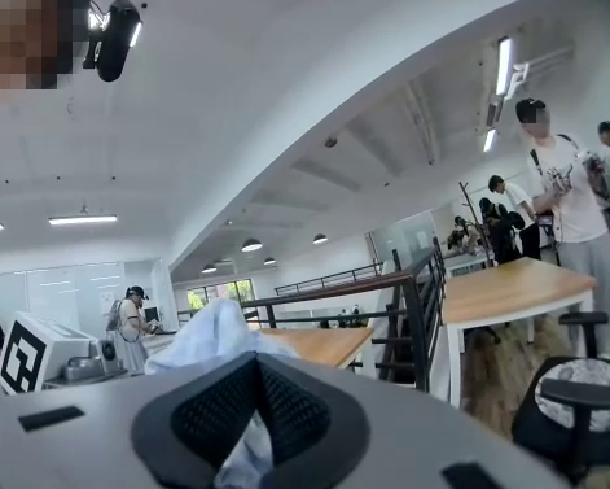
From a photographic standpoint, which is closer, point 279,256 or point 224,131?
point 224,131

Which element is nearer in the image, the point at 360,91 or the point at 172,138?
the point at 360,91

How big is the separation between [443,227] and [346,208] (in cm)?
324.2

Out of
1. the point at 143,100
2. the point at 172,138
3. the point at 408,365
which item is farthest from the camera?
the point at 172,138

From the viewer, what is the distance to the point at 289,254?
23.565 feet

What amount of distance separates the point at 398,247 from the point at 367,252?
1.114m

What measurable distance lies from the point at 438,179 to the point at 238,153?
5907 mm

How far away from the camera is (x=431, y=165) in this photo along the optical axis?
218.20 inches

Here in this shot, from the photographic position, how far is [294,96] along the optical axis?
4.931ft

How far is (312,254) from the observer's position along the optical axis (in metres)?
6.993

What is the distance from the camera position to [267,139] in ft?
5.673

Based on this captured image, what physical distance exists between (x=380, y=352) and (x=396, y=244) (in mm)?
3817

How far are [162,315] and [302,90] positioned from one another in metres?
4.907

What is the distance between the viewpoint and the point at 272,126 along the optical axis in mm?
1684

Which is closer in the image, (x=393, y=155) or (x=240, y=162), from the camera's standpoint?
(x=240, y=162)

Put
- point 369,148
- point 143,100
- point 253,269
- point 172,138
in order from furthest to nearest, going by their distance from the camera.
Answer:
point 253,269, point 369,148, point 172,138, point 143,100

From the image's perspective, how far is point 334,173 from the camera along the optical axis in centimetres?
542.2

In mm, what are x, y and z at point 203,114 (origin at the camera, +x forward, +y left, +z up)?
(2416, 1417, 1998)

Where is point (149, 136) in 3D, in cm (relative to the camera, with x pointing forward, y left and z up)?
(228.5, 233.8, 178.1)

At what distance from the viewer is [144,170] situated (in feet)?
9.328

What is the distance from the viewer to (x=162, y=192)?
143.86 inches

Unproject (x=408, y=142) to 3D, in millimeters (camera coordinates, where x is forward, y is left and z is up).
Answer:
(4642, -2701, 2588)

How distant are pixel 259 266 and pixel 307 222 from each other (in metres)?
2.381
